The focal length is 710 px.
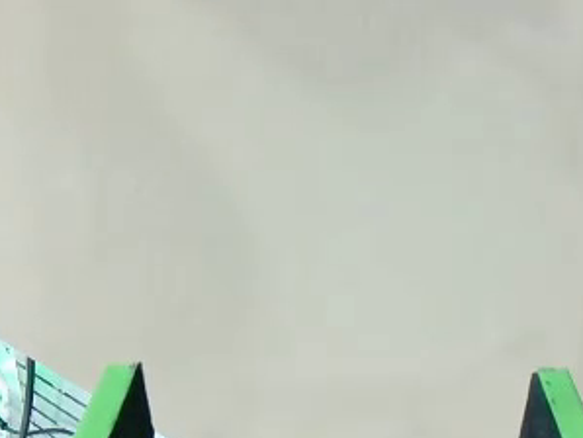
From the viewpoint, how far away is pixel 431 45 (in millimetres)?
302

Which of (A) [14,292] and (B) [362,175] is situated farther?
(A) [14,292]

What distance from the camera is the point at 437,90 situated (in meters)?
0.307

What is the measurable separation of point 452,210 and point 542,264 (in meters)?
0.049

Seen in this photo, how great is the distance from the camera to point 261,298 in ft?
1.306

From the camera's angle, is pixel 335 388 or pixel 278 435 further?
pixel 278 435

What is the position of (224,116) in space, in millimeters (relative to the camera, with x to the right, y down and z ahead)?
(-37, -56, 378)

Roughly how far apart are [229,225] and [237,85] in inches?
3.19

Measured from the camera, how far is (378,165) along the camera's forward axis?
1.096 feet

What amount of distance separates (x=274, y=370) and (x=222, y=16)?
20.5 centimetres

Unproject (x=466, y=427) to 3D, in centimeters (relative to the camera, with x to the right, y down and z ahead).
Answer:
(9.0, 10.9, 34.6)

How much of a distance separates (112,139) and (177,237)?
0.076 meters

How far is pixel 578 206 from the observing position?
285 millimetres

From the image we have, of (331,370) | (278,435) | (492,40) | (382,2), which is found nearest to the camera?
(492,40)

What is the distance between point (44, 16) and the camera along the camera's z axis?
444mm

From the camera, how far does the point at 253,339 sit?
16.17 inches

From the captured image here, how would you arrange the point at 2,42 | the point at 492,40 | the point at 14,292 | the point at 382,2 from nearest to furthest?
the point at 492,40
the point at 382,2
the point at 2,42
the point at 14,292

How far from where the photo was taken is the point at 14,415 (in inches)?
33.96

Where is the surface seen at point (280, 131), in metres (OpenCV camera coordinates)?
(-0.006, -0.045, 0.361)

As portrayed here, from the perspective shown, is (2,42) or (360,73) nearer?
(360,73)

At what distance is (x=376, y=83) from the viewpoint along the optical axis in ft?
1.058

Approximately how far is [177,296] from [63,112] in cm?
14.7

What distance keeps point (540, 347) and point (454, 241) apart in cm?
6.5
